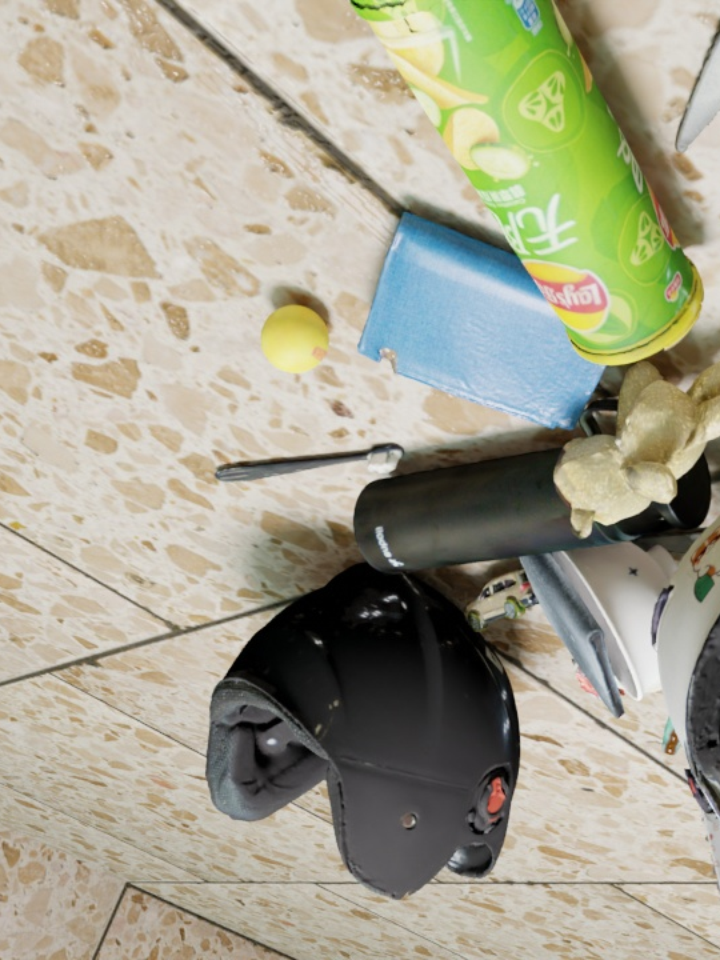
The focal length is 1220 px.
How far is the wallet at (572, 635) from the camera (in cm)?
84.2
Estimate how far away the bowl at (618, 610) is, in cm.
81.6
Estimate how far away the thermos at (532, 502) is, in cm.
78.6
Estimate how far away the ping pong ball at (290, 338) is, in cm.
72.6
